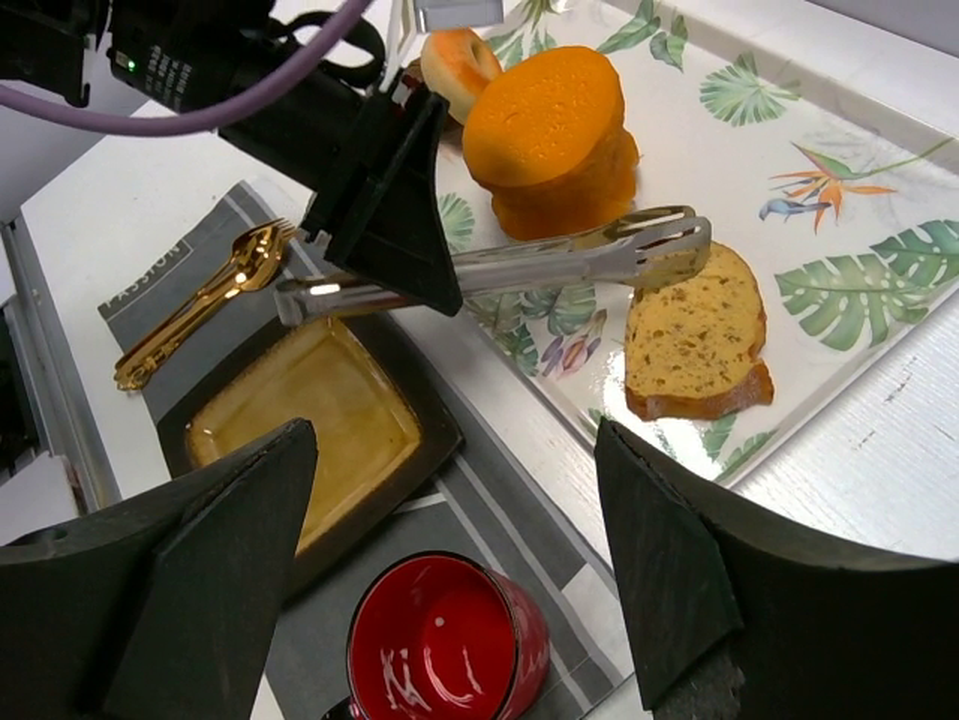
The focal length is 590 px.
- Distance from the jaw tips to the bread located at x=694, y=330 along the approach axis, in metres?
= 0.17
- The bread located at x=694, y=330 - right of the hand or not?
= yes
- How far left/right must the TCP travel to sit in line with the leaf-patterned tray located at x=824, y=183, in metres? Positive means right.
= +0.24
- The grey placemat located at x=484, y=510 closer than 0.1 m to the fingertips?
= no
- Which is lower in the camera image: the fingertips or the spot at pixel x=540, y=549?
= the spot at pixel x=540, y=549
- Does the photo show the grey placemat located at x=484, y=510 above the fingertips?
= no
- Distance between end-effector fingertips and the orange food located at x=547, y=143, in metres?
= 0.28
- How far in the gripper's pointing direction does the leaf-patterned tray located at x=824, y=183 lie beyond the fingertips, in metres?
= 0.27
